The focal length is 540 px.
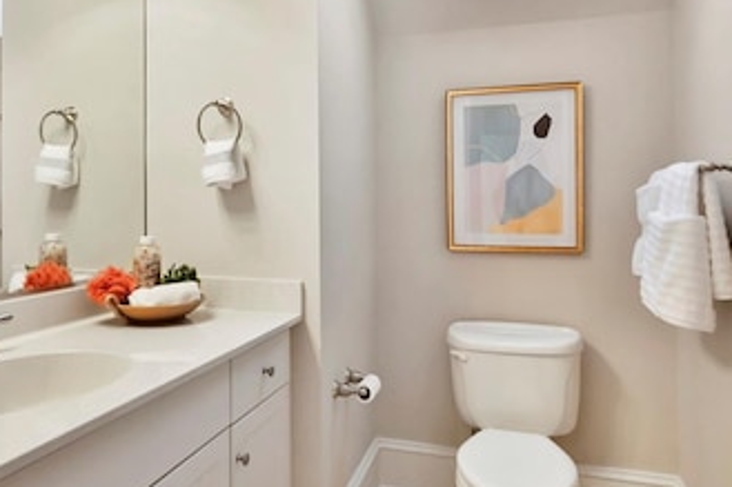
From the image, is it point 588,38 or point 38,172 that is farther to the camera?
point 588,38

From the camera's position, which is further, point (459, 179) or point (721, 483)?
point (459, 179)

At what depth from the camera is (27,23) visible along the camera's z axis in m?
1.35

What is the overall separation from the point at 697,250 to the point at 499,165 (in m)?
0.81

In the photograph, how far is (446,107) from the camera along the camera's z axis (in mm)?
2248

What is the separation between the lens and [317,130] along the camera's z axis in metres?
1.58

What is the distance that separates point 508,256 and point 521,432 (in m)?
0.66

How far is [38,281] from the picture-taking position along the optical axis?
1398 mm

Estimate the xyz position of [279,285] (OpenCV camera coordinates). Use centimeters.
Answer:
(-28, 12, 163)

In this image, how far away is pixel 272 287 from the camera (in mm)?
1637

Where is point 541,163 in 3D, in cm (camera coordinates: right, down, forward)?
(66, -32, 220)

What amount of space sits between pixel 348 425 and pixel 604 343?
1025 mm

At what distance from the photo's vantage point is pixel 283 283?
1634 millimetres

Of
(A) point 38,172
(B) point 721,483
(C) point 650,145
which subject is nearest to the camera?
(A) point 38,172

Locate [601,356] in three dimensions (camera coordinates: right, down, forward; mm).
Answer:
(871, 422, 2205)

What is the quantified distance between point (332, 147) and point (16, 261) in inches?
37.8

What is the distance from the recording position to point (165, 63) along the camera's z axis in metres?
1.71

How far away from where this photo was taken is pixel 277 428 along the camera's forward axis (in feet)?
4.99

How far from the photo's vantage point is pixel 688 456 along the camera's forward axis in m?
2.02

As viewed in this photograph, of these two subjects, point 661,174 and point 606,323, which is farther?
point 606,323

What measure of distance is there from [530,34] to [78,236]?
181 centimetres

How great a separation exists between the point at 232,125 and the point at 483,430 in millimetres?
1371

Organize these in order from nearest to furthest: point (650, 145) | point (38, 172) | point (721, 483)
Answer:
point (38, 172) → point (721, 483) → point (650, 145)
